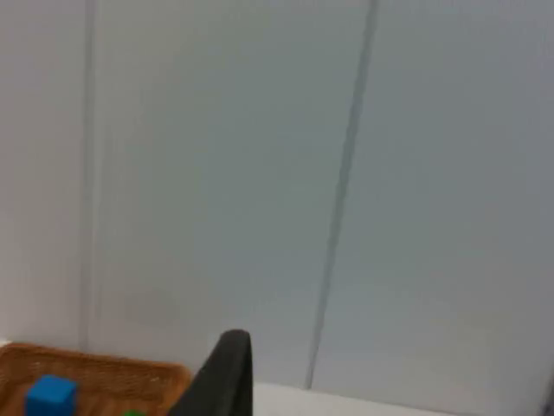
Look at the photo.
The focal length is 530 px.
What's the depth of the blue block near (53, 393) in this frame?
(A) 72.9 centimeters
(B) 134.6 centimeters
(A) 72.9 centimeters
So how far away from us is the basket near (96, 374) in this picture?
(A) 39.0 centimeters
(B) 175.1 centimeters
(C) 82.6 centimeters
(C) 82.6 centimeters
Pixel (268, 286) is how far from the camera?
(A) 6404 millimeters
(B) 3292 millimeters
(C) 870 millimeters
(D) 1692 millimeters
(C) 870 millimeters
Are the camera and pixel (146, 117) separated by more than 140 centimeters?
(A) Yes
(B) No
(B) No
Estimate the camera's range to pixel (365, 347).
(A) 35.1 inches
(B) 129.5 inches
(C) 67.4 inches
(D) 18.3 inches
(A) 35.1 inches
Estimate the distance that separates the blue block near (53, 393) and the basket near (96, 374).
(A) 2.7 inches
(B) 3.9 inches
(B) 3.9 inches
